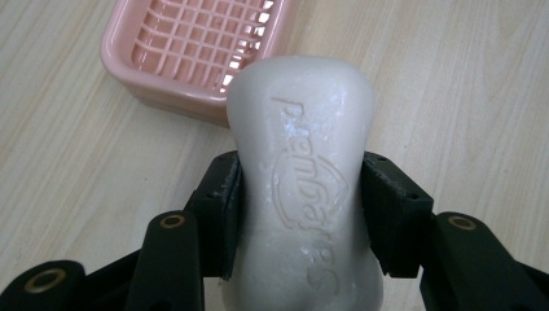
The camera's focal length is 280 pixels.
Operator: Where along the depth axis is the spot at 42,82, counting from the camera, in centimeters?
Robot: 16.9 cm
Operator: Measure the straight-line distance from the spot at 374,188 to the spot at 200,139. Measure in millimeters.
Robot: 111 mm
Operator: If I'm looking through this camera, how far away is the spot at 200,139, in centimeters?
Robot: 16.3 cm
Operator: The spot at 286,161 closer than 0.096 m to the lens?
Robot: yes
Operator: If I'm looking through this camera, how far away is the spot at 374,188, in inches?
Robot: 3.1 in
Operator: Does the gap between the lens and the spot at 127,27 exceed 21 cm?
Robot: no
